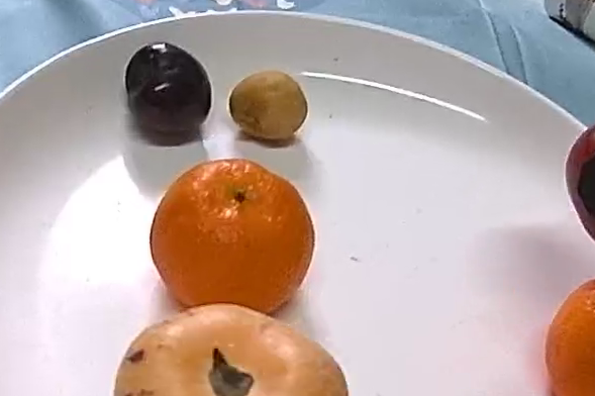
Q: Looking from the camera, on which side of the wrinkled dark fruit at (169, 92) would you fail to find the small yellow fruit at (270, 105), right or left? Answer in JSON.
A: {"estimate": "left"}
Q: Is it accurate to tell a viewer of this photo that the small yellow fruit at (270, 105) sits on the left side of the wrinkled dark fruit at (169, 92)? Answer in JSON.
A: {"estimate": "no"}
